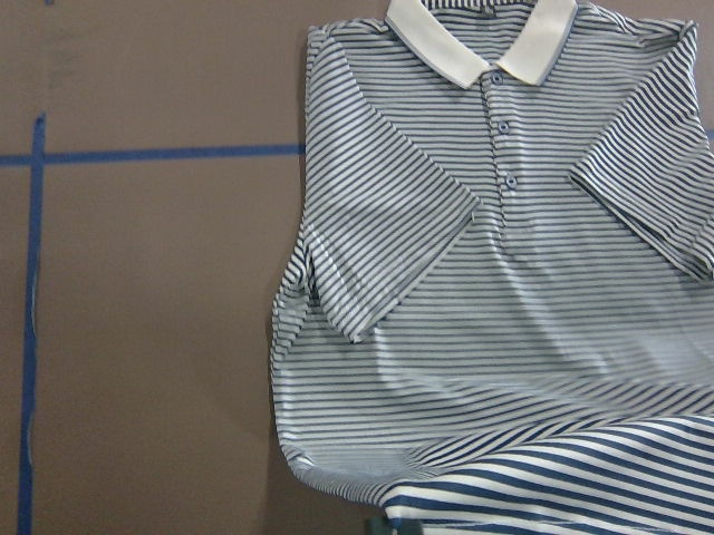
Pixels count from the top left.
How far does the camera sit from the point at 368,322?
As far as I can tell, the point at 368,322 is 16.8 in from the camera.

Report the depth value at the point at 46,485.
The depth of the point at 46,485 is 14.8 in.

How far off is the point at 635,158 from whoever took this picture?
The camera sees the point at 635,158 at a depth of 19.2 in.

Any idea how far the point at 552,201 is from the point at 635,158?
Straight-line distance, the point at 552,201 to the point at 635,158: 3.9 in.

